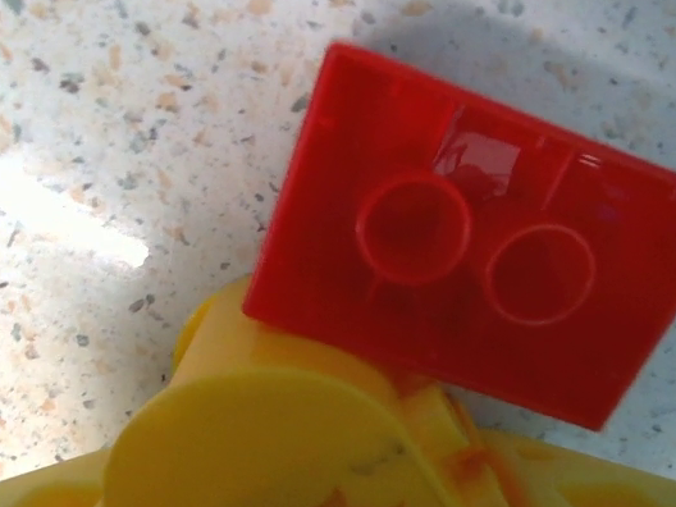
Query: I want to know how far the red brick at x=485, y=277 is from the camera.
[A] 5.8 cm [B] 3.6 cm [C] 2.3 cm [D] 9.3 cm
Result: A
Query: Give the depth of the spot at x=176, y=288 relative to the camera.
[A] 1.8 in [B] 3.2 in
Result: B
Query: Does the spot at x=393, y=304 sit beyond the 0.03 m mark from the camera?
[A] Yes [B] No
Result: A
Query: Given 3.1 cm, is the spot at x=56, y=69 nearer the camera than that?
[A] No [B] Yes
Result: A
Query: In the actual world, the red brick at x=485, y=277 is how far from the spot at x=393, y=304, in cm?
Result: 1.1 cm
